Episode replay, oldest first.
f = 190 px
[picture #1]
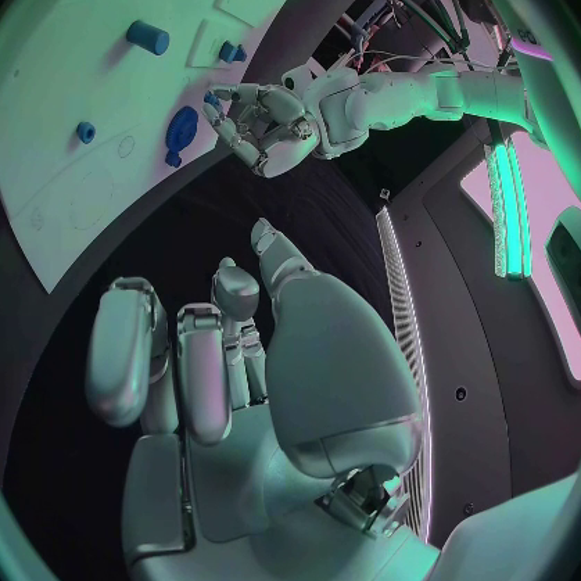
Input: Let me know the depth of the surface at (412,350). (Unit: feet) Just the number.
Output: 5.2
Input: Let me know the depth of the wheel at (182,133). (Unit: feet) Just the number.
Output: 0.7
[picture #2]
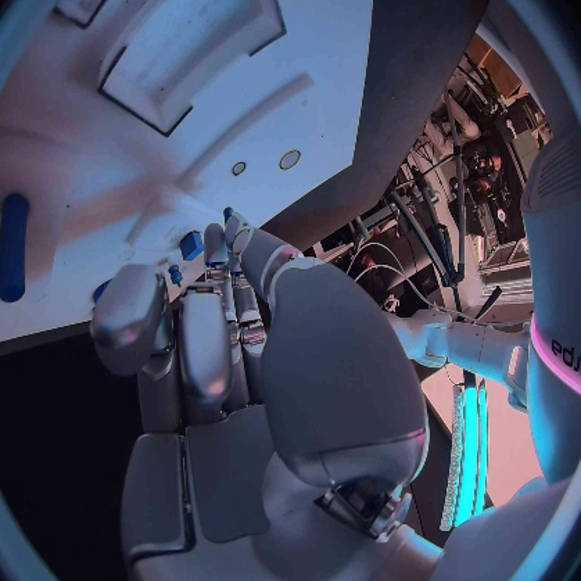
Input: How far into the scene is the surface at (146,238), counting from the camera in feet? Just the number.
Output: 0.5
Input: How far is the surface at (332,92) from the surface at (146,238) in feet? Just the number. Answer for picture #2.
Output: 0.6
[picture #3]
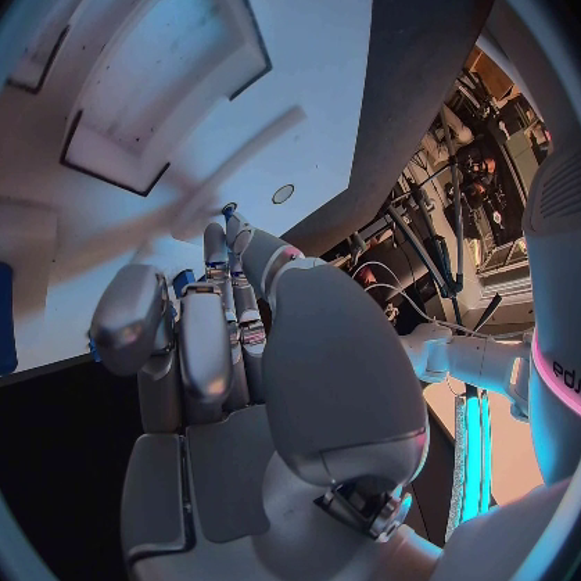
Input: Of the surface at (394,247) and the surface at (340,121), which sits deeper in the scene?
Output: surface at (394,247)
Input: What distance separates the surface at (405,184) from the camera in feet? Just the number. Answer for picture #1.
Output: 8.9
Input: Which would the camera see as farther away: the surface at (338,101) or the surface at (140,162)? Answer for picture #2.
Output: surface at (338,101)
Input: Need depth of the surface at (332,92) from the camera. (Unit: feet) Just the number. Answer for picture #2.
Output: 0.4
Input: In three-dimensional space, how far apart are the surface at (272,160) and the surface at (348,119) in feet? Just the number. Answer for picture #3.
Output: 0.2
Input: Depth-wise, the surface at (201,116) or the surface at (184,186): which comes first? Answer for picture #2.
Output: surface at (201,116)
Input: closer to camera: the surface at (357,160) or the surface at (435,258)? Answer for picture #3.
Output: surface at (357,160)
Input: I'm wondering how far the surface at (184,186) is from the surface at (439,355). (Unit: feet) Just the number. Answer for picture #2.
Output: 1.8
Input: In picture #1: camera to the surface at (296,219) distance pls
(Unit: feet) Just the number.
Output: 4.2
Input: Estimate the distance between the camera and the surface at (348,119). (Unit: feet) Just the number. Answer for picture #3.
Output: 0.4
